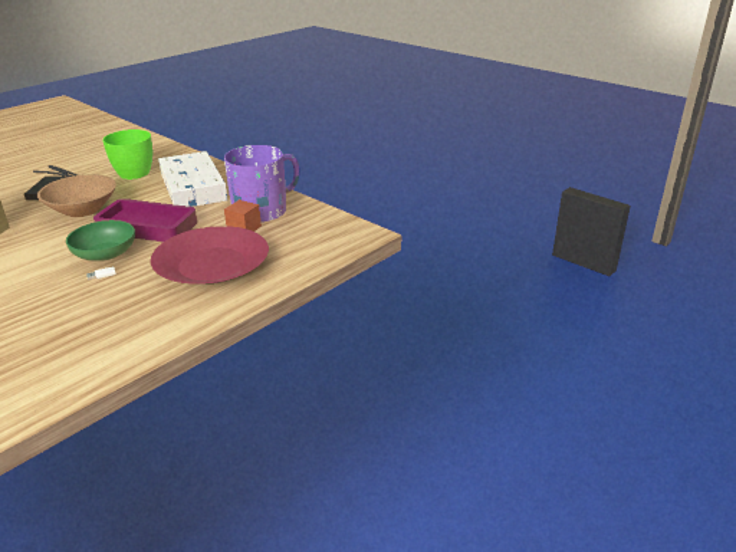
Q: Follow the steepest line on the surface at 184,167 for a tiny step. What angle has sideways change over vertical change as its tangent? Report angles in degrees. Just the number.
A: 90
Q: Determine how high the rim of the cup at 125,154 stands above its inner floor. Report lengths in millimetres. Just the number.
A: 66
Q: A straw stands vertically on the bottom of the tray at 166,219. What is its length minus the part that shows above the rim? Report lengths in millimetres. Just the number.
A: 16
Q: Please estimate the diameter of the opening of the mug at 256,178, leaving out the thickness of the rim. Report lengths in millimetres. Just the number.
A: 91
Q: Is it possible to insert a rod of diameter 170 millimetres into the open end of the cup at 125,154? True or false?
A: False
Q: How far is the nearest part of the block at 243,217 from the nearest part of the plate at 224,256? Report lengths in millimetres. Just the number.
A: 12
